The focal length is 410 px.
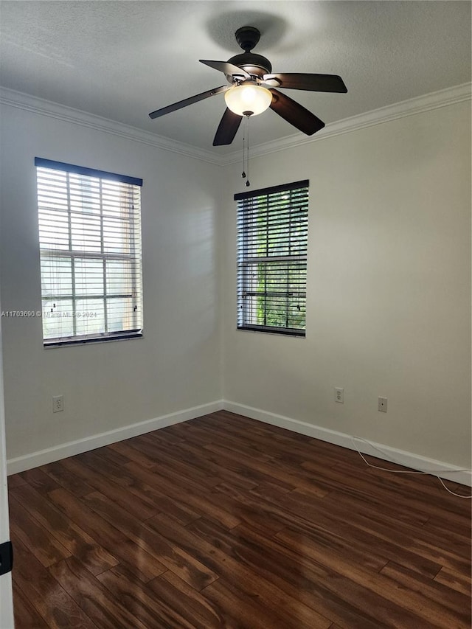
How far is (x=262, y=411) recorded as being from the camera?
3.99m

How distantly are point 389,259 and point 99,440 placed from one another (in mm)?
2690

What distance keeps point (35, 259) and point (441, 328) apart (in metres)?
2.88

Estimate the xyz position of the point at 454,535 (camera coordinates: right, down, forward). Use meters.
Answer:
(1.18, 1.19, 2.21)

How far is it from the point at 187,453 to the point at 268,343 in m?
1.27

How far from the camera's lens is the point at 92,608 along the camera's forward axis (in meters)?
1.71

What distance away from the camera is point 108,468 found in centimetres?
298

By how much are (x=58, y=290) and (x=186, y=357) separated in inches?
54.7

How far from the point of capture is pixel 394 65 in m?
2.37

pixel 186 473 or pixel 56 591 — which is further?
pixel 186 473

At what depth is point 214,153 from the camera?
4.02 metres

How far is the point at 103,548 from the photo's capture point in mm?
2086

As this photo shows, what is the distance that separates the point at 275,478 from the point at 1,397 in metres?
2.46

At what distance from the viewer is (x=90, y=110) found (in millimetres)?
3039

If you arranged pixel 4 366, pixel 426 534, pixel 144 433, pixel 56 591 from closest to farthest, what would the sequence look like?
pixel 56 591, pixel 426 534, pixel 4 366, pixel 144 433

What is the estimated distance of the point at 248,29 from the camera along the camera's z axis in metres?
2.00

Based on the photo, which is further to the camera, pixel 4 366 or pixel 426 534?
pixel 4 366

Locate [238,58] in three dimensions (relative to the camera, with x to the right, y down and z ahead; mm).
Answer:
(12, -1222, 1963)

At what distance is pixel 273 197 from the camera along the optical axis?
12.5ft

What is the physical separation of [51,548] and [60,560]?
0.38ft

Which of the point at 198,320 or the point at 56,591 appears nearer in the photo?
the point at 56,591

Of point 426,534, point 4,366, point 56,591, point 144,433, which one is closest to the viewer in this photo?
point 56,591

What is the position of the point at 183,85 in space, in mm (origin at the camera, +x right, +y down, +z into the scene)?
(-336, -1457, 2619)
